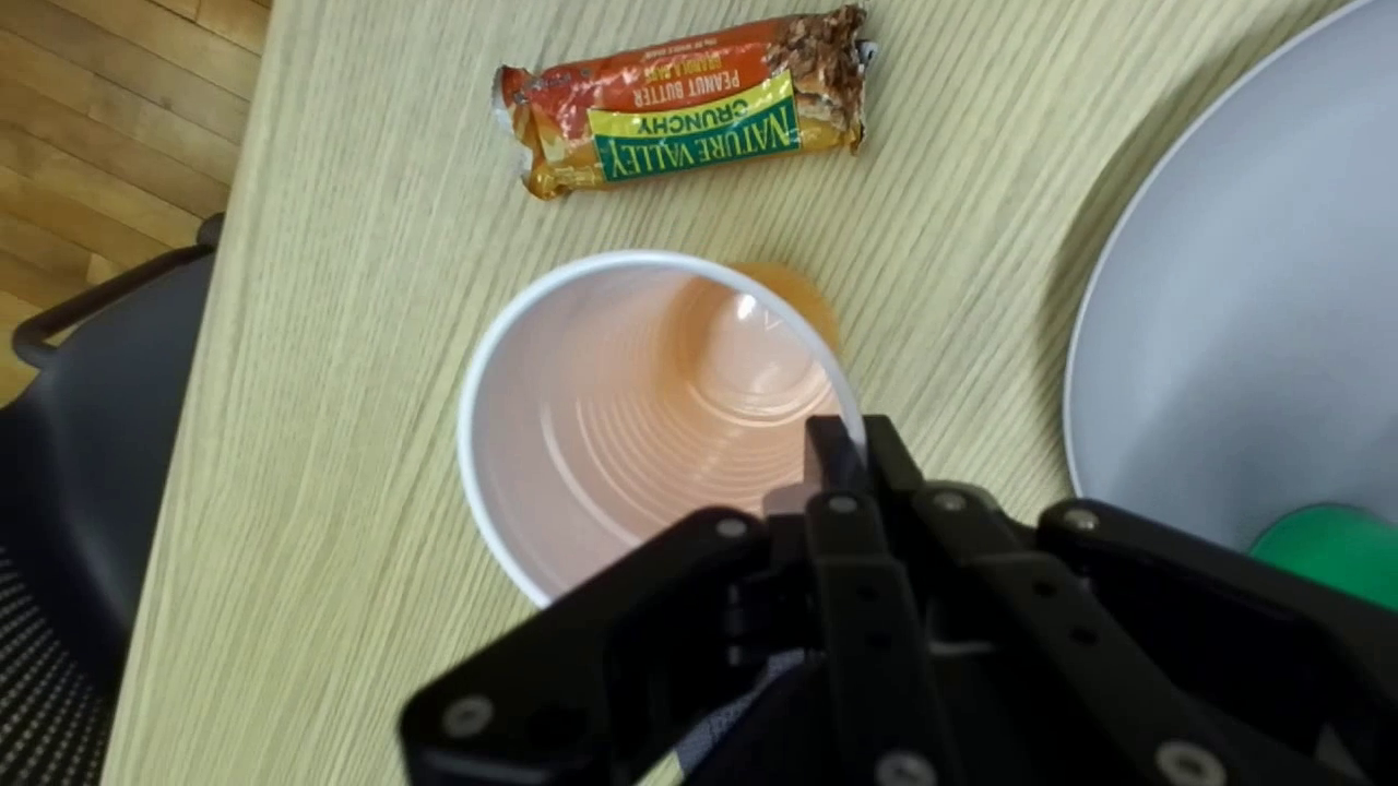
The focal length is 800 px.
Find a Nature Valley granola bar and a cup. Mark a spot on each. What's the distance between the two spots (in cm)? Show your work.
Nature Valley granola bar: pixel (688, 104), depth ≈ 26.1 cm
Cup: pixel (644, 405), depth ≈ 24.5 cm
Offset across the image ≈ 9.9 cm
Depth offset = 26.1 - 24.5 = 1.6 cm
Total distance = √(offset across the image² + depth offset²) = √(9.9² + 1.6²) = 10.0 cm
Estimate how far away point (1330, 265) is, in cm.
27.4
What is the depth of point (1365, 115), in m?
0.259
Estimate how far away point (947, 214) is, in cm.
28.4
